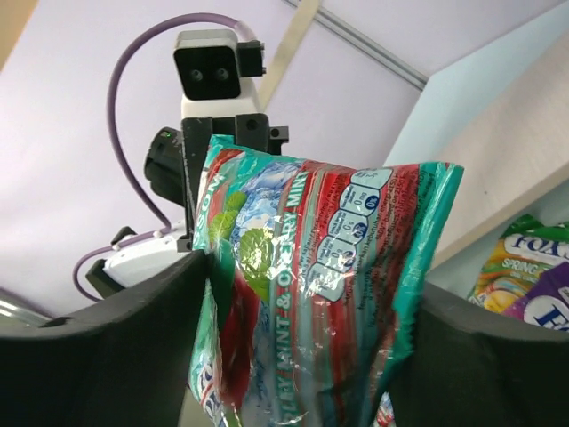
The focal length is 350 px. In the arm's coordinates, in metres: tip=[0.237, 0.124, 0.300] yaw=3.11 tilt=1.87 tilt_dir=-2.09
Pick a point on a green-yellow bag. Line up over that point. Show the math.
Green-yellow bag: at (520, 262)
Spot straight below the gripper: (285, 254)
Offset right in the image ≈ 0.046 m
Offset up in the image ≈ 0.189 m, ignoring height (the point only appears below the landing spot because of the viewpoint)
Image right, in the arm's axes = (cos(yaw), sin(yaw)) = (cos(3.11), sin(3.11)) = (-1.000, 0.032)
Image up, in the arm's axes = (-sin(yaw), cos(yaw)) = (-0.032, -1.000)
Move = offset right × image right + offset up × image up = 0.046 × (-1.000, 0.032) + 0.189 × (-0.032, -1.000) = (-0.052, -0.188) m
Goal = tip + move = (0.237, 0.124) + (-0.052, -0.188) = (0.185, -0.064) m
Distance to move = √((-0.052)² + (-0.188)²) = 0.195 m
Lined up before moving (within 0.02 m)? 0.195 ≥ 0.02, so no
